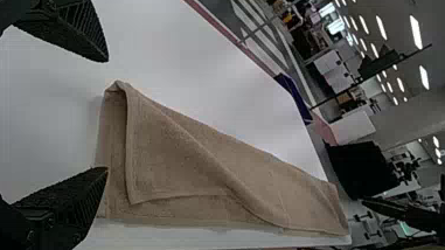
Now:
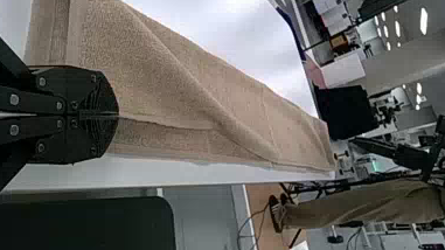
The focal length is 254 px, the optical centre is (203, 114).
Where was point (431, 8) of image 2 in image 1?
[429, 65]
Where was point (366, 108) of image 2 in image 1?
[382, 164]
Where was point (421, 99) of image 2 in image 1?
[440, 153]
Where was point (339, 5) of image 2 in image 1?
[339, 65]
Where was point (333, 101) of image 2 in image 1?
[347, 157]
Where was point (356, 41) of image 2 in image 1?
[362, 97]
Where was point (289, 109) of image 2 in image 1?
[295, 174]
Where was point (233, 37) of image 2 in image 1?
[241, 115]
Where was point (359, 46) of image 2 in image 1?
[365, 102]
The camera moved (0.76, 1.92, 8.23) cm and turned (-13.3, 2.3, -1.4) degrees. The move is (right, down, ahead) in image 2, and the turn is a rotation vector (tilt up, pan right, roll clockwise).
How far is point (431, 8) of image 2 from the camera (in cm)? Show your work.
Same point in image 1: (429, 65)
Lens distortion: small
Corrected for the turn = (429, 65) rotated by (13.3, -2.3, 1.4) degrees = (428, 9)
Parallax in x = 428 - 431 = -3 px, too small to triangulate
Depth ≈ 545.4 cm
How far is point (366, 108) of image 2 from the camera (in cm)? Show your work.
Same point in image 1: (382, 164)
Lens distortion: small
Corrected for the turn = (382, 164) rotated by (13.3, -2.3, 1.4) degrees = (363, 108)
Parallax in x = 363 - 366 = -3 px, too small to triangulate
Depth ≈ 446.2 cm
